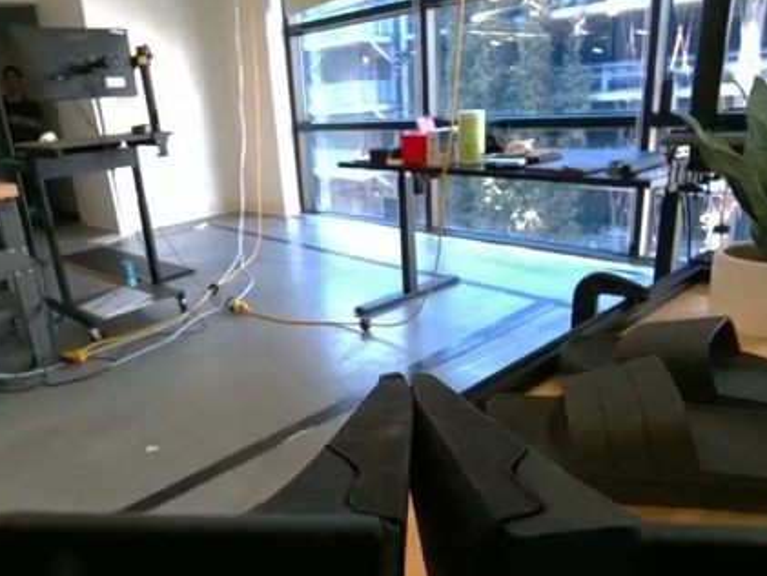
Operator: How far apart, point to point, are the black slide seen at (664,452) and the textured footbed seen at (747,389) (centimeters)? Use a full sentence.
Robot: In the real scene, the black slide seen at (664,452) and the textured footbed seen at (747,389) are separated by 12.4 cm, point to point.
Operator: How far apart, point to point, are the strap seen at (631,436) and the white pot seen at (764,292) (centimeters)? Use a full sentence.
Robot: In the real scene, the strap seen at (631,436) and the white pot seen at (764,292) are separated by 31.9 cm, point to point.
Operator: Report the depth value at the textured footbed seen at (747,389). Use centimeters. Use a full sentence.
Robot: The distance from the camera to the textured footbed seen at (747,389) is 41.7 cm.
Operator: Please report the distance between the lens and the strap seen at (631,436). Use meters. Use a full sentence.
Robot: The estimated depth of the strap seen at (631,436) from the camera is 0.354 m.
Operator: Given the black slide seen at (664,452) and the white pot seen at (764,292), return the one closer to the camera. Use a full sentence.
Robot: Comparing the black slide seen at (664,452) and the white pot seen at (764,292), the smaller distance from the camera belongs to the black slide.
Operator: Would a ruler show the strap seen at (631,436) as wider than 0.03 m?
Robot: Yes
